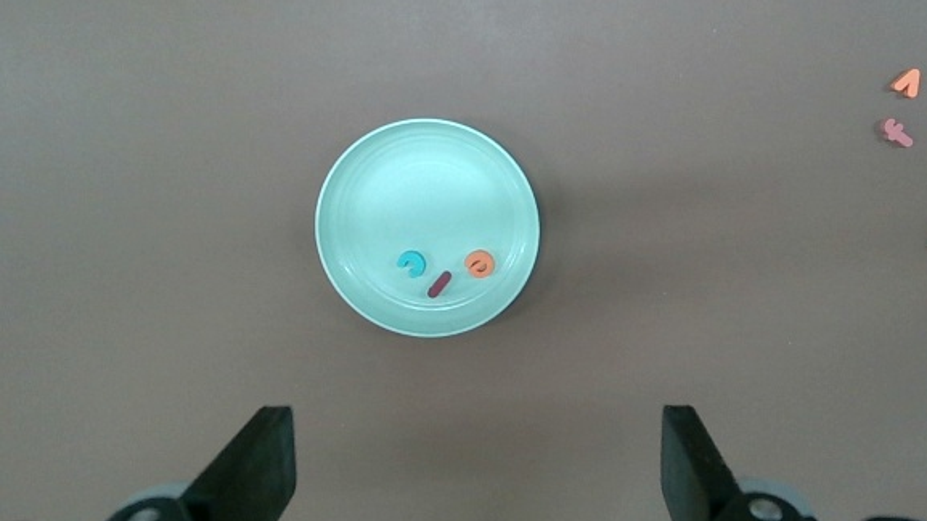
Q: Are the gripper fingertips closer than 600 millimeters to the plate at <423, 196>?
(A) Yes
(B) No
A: (A)
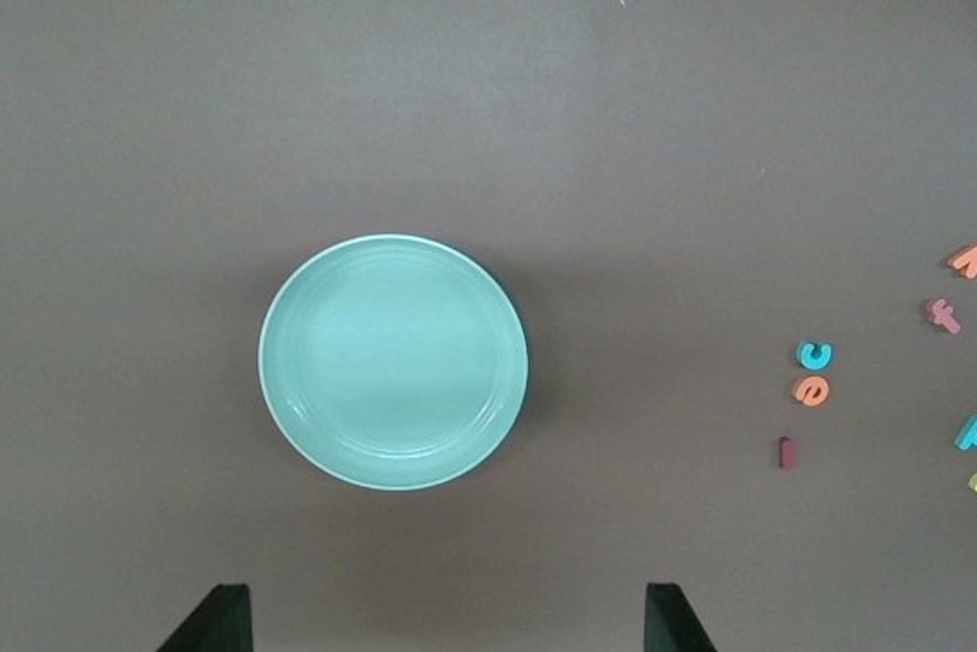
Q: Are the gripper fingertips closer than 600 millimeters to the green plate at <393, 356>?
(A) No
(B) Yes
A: (B)
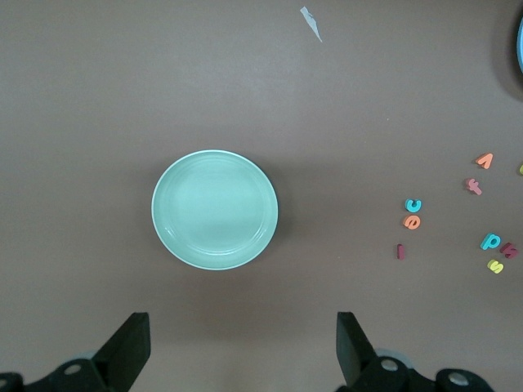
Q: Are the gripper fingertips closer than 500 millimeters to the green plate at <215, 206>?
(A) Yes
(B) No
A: (A)
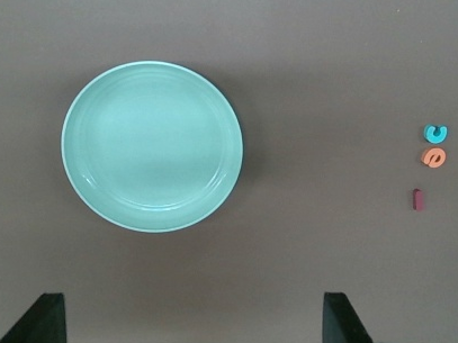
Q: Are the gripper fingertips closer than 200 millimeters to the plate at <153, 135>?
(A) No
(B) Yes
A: (A)
